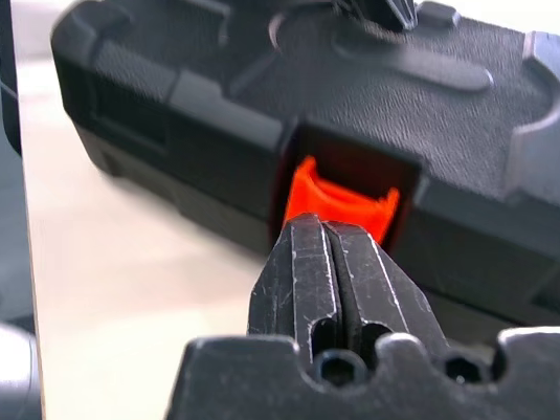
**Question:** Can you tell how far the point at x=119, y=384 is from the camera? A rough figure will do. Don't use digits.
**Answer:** One hundred fifty-two millimetres

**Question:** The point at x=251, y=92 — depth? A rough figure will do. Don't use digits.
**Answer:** One hundred forty millimetres

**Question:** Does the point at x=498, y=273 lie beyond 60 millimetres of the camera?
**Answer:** Yes

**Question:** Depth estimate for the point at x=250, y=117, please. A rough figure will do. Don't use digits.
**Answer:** One hundred thirty-four millimetres

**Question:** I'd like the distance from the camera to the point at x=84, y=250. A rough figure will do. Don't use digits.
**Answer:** One hundred eighty-five millimetres

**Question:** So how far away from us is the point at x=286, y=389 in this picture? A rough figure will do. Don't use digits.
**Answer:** Fifty millimetres

